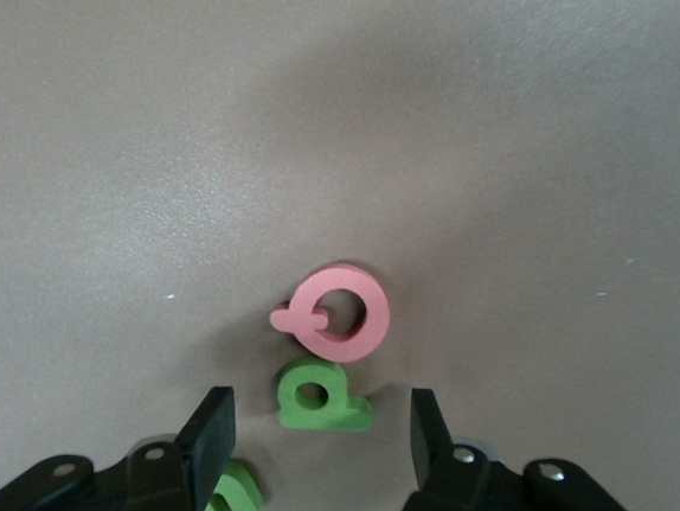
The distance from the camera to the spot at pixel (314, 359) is 159 millimetres.
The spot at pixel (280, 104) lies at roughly 144 millimetres from the camera.
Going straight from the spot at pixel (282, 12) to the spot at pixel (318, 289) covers 86 millimetres.
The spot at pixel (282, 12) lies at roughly 138 millimetres from the camera.
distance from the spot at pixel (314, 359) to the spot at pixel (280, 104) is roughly 85 millimetres
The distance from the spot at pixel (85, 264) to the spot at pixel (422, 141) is 120 millimetres.
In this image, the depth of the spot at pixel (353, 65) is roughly 140 millimetres.
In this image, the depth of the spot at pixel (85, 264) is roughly 157 millimetres.
